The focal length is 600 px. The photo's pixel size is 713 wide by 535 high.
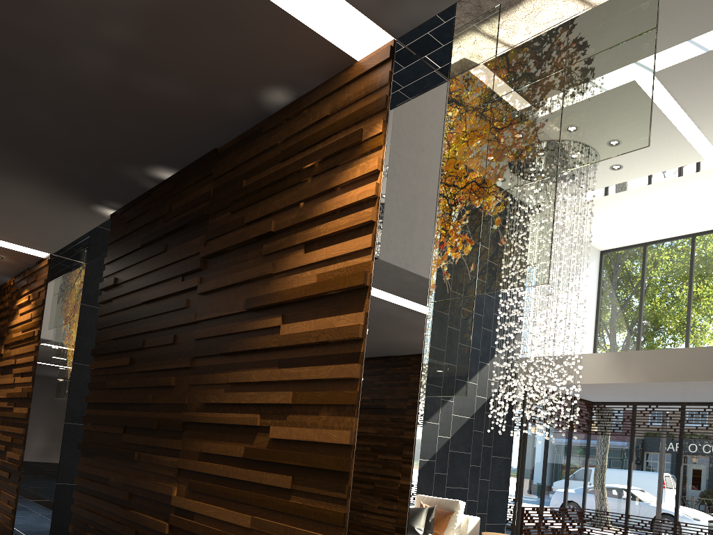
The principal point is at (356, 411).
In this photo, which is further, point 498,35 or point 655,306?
point 655,306

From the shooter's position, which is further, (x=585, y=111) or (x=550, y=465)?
(x=550, y=465)

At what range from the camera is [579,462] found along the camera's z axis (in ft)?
39.0

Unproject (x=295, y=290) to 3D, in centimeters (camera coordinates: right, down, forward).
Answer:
(-24, -48, 240)

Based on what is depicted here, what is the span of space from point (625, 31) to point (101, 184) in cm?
305

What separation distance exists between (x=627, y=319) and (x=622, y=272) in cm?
100

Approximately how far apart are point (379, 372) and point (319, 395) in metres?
0.25

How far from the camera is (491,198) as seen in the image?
10.9 ft

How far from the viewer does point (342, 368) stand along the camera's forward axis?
7.03 feet

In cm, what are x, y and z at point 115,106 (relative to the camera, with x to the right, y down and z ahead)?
(-114, -144, 284)

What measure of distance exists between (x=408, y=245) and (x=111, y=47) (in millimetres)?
1449

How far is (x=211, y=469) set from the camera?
2.76 meters

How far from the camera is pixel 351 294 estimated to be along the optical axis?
219 centimetres

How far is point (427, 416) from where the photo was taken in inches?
349

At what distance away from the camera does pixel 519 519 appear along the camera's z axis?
10415 mm

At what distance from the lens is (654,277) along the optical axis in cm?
1150

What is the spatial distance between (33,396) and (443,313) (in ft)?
12.7

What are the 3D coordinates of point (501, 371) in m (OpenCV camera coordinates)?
(2.24, -0.62, 9.27)

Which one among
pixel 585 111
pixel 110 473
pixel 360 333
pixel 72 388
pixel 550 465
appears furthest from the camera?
pixel 550 465

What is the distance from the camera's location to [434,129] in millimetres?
2339

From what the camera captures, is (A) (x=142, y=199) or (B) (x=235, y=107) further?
(A) (x=142, y=199)

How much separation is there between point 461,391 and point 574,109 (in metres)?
1.53

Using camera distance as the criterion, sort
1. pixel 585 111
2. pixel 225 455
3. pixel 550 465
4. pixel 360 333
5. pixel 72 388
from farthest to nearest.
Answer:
1. pixel 550 465
2. pixel 72 388
3. pixel 585 111
4. pixel 225 455
5. pixel 360 333
